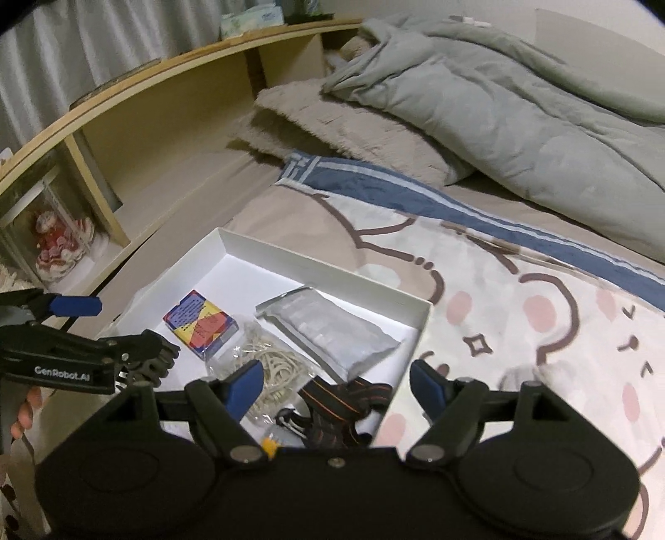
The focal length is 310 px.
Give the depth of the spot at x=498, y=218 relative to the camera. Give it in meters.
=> Maybe 0.474 m.
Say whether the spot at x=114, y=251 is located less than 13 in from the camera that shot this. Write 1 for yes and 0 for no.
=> 0
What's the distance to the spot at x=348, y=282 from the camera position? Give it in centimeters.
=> 36.4 cm or so.
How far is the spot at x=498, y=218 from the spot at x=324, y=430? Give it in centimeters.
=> Around 44.5 cm.
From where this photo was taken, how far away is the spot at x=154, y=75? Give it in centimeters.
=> The spot at x=154, y=75 sits about 39.2 cm away.
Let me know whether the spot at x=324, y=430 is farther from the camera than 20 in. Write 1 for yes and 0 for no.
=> 0
